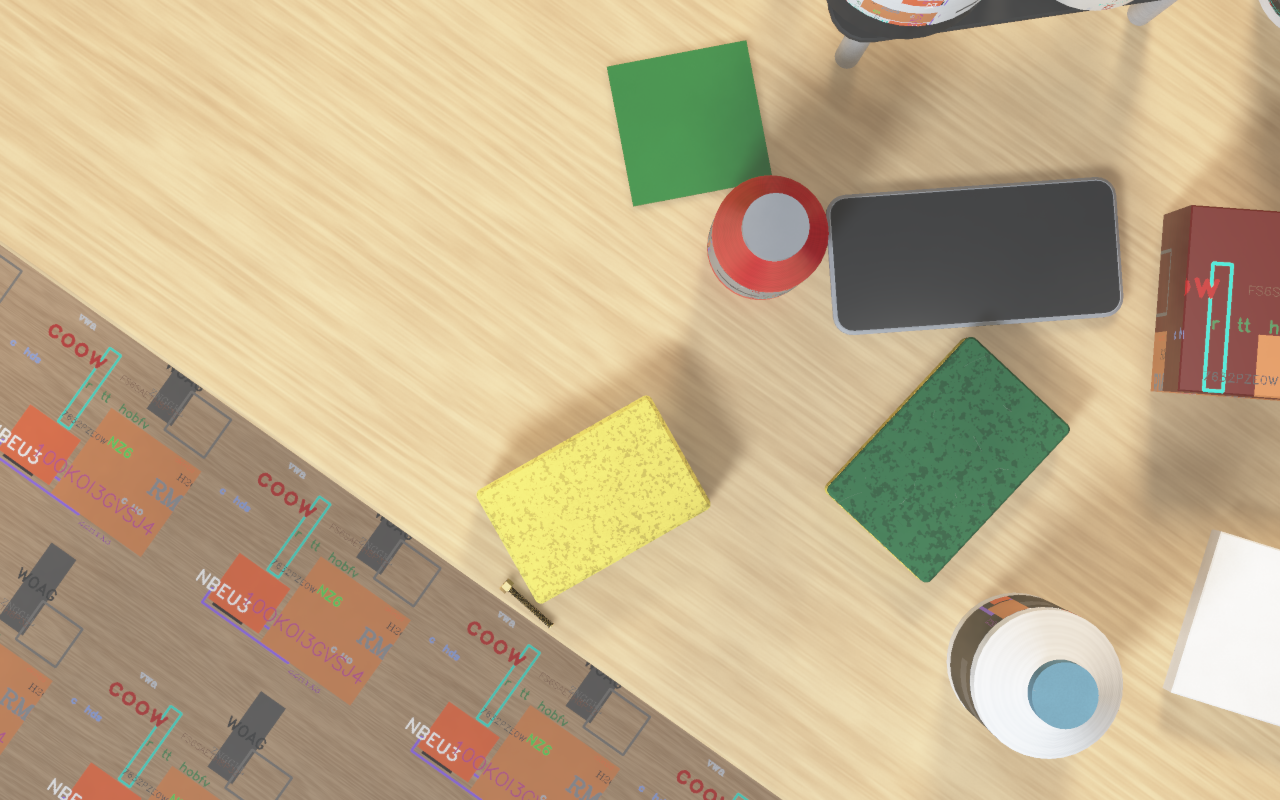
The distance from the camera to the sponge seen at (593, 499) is 1.23 metres.
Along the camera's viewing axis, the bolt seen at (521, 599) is 1.26 metres out.
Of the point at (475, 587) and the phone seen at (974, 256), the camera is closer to the phone seen at (974, 256).
